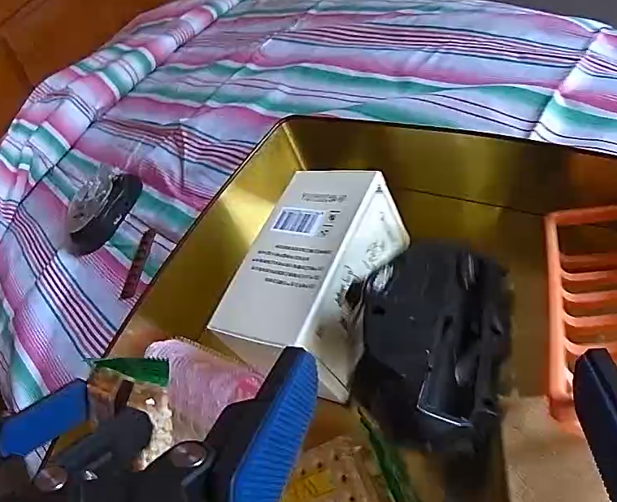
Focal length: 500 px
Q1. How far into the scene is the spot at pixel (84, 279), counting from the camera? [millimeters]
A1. 378 mm

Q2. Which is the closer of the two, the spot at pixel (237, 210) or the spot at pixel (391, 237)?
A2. the spot at pixel (391, 237)

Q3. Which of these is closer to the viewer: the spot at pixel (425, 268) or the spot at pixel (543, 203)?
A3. the spot at pixel (425, 268)

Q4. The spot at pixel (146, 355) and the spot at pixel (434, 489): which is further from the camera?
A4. the spot at pixel (146, 355)

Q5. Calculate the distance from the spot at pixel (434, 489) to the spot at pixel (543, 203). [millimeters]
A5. 148 mm

